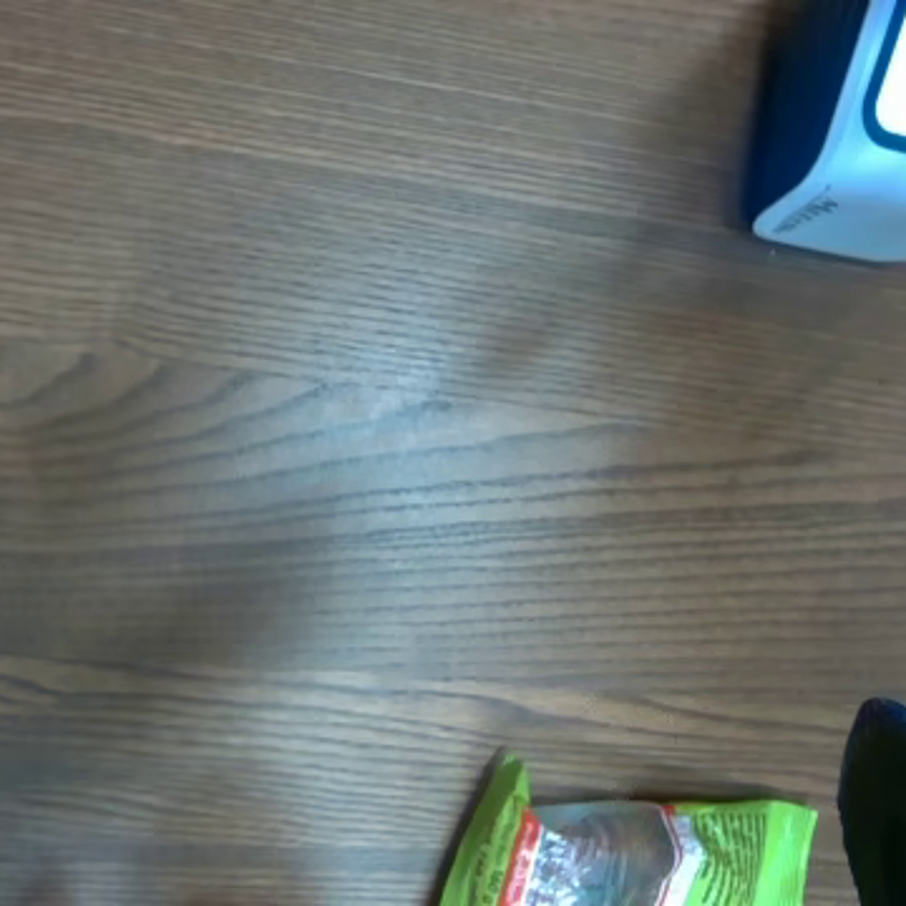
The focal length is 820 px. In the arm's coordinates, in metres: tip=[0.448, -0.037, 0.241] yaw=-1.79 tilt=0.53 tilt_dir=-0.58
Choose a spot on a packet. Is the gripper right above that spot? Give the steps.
Packet: at (592, 854)
Spot straight below the gripper: (277, 556)
Offset right in the picture: about 0.140 m
Offset up in the picture: about -0.134 m
Picture right, in the arm's axes = (cos(yaw), sin(yaw)) = (cos(-1.79), sin(-1.79)) = (-0.217, -0.976)
Picture up, in the arm's axes = (-sin(yaw), cos(yaw)) = (0.976, -0.217)
Move = offset right * picture right + offset up * picture up = 0.140 * (-0.217, -0.976) + (-0.134) * (0.976, -0.217) = (-0.161, -0.108) m
Goal = tip + move = (0.448, -0.037) + (-0.161, -0.108) = (0.287, -0.145) m
Distance to move = sqrt((-0.161)^2 + (-0.108)^2) = 0.194 m
Lined up (within 0.02 m)? 0.194 >= 0.02, so no
